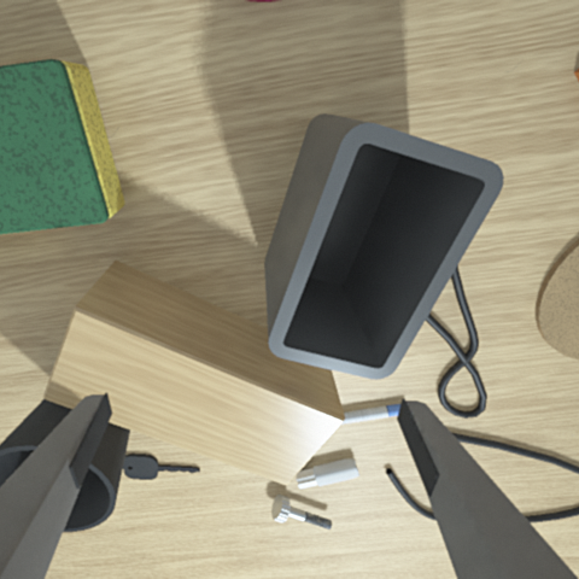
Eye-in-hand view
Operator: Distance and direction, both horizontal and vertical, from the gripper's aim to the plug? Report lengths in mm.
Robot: Right: 57 mm, down: 192 mm
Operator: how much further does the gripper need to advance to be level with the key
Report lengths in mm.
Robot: 118 mm
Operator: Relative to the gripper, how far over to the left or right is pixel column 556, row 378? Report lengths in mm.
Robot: Right: 207 mm
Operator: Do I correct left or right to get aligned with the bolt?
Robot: Right
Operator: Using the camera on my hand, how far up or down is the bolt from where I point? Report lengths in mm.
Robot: Down: 230 mm
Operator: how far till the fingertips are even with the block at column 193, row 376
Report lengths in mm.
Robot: 70 mm
